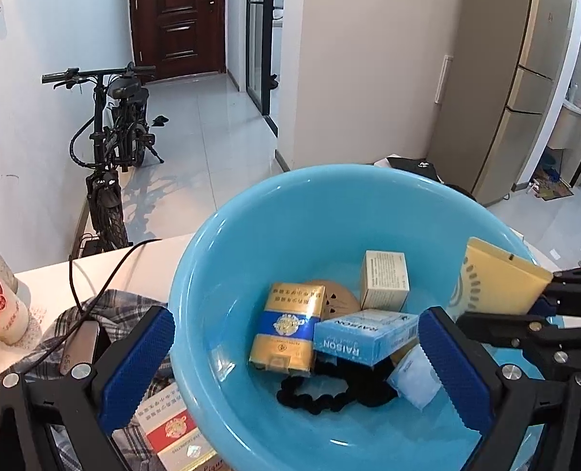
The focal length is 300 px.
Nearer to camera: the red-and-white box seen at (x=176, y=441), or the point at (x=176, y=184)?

the red-and-white box seen at (x=176, y=441)

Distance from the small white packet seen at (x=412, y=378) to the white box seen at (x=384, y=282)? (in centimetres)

around 10.0 cm

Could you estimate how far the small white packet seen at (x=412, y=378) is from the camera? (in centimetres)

around 19.7 cm

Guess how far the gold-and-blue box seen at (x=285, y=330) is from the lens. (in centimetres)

around 24.5 cm

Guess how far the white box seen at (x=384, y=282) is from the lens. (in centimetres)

around 27.1 cm

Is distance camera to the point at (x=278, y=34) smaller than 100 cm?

no

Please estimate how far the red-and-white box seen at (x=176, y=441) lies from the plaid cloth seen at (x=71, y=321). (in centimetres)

around 17.1 cm

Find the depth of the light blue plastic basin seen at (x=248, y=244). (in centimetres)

around 24.8 cm

